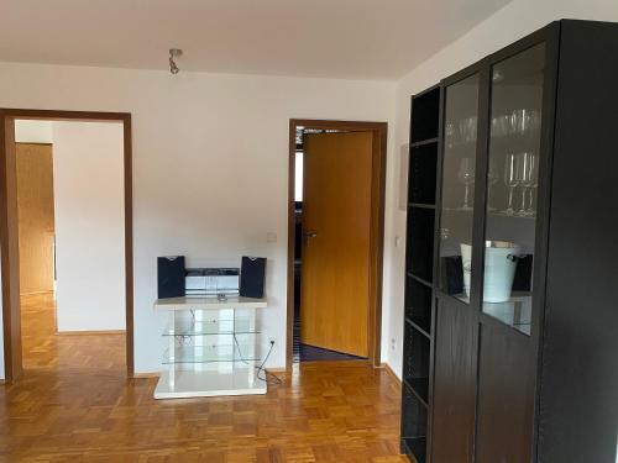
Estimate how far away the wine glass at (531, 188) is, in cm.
155.2
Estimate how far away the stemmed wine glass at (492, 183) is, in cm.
177.2
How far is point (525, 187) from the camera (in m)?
1.625
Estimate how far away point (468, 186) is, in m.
1.980
